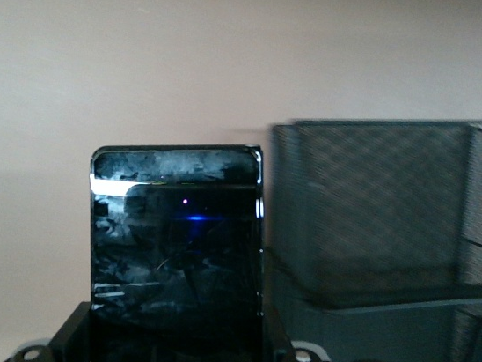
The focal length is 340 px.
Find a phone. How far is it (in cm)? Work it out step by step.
Pixel: (178, 210)
Edges: (92, 274), (261, 272)
Size in the image = √((261 - 92)² + (274 - 272)²) = 169 px
Actual size ≈ 6.8 cm
Depth = focal length × actual size / size in the image = 340 × 6.8 / 169 = 13.7 cm
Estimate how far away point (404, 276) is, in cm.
40.4
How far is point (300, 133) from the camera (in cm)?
36.9
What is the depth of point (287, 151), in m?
0.37
